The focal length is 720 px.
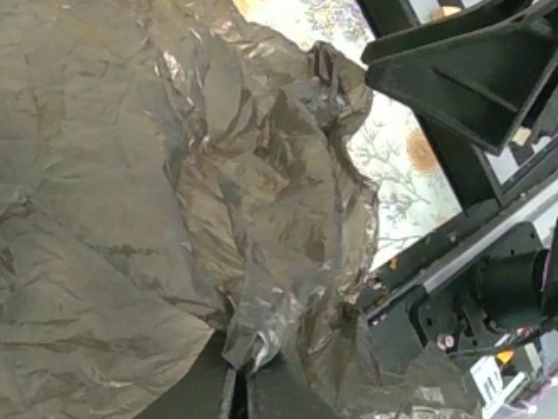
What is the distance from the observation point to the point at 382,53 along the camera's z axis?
16.92 inches

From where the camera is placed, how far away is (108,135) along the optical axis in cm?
16.6

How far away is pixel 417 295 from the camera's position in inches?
23.05

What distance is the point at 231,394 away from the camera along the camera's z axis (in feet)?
0.336

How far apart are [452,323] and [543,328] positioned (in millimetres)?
72

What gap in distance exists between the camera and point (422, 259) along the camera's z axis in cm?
61.3

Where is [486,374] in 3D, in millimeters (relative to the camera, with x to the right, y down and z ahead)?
(178, 142, 621)

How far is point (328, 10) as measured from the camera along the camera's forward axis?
2.009 ft

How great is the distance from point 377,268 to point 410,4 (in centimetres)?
22.8

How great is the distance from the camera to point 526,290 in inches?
22.87

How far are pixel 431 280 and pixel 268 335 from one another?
494 millimetres

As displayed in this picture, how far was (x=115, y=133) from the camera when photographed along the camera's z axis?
0.546 feet

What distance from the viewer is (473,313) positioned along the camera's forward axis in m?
0.605

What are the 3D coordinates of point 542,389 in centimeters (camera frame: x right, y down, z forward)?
(24.0, 16.5, 66.1)

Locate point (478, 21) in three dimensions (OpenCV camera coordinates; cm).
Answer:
(11.5, -10.9, 42.4)
